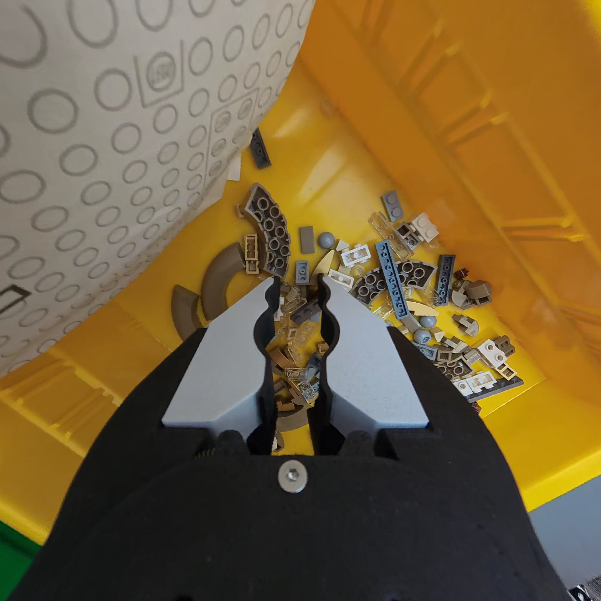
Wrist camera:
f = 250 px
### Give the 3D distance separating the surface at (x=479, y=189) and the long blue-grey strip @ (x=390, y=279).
0.061m

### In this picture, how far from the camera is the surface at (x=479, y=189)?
0.101m

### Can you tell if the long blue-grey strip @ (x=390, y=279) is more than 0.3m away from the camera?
nope

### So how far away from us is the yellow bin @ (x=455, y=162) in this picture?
0.100m

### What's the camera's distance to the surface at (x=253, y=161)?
0.145m

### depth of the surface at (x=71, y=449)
0.108m

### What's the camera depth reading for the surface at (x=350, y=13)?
0.087m

